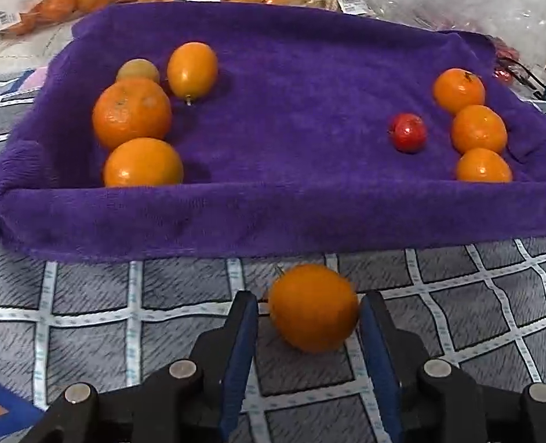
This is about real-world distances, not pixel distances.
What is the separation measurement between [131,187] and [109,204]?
0.033 ft

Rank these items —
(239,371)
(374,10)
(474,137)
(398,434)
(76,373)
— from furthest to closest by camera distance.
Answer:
(374,10) > (474,137) > (76,373) > (239,371) > (398,434)

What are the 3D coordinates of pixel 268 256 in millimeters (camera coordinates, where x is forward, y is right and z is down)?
(150, -2, 15)

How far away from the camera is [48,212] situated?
0.11m

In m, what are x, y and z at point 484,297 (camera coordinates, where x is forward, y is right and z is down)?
(0.153, 0.105, 0.039)

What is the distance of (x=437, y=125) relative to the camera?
0.765 ft

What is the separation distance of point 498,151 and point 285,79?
0.16 m

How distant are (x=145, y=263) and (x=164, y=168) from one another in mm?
40

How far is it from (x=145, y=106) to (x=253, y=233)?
83mm

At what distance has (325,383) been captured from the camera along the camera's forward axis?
123mm

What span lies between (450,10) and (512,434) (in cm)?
39.2

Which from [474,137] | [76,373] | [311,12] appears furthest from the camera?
[311,12]

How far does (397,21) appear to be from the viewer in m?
0.32

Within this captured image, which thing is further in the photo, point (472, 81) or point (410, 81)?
point (410, 81)

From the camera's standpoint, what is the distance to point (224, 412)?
2.77 inches

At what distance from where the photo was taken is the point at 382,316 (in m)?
0.10

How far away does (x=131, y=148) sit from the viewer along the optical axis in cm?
13.8

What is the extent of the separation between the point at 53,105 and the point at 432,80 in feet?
0.93

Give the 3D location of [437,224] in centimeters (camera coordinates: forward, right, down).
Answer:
(15.7, 7.8, 0.2)

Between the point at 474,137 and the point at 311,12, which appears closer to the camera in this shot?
the point at 474,137

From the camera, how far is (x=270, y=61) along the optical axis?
253 mm

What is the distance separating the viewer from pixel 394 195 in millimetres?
140

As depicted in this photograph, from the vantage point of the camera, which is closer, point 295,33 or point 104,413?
point 104,413
